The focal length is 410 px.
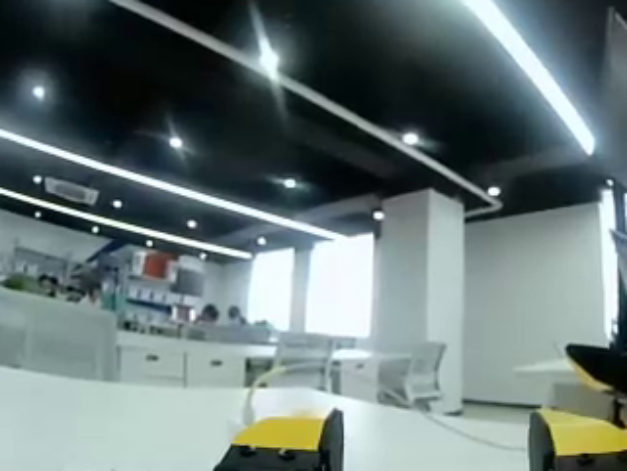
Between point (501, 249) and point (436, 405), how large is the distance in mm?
2170

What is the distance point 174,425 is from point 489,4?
2283 millimetres

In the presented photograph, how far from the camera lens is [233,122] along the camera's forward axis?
12.715 ft

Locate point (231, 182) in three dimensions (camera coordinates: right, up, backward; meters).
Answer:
(-1.064, 0.657, -5.206)

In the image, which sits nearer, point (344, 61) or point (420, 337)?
point (344, 61)

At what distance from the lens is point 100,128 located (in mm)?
4010

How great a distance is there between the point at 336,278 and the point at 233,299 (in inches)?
65.02

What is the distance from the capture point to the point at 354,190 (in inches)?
201.49

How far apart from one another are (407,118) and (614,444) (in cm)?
372.2

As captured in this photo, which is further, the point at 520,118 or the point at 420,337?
the point at 420,337

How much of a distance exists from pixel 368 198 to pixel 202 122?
2361 mm

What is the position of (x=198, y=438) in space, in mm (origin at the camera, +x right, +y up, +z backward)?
(-192, -295, -559)

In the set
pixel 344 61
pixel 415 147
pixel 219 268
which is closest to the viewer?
pixel 344 61

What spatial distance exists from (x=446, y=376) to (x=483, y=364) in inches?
30.16

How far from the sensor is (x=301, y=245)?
6520mm

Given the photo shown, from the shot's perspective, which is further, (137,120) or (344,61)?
(137,120)

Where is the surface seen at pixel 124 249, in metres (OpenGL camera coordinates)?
(-3.131, -0.195, -6.264)

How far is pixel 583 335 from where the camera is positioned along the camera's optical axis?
3.746m

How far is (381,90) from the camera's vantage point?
3.242 meters

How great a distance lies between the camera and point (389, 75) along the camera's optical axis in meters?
3.031

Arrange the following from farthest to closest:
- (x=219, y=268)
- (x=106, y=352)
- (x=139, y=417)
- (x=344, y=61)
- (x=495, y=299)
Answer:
(x=219, y=268) → (x=495, y=299) → (x=344, y=61) → (x=106, y=352) → (x=139, y=417)

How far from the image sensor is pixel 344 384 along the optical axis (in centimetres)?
312.3

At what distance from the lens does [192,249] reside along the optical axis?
651.5cm
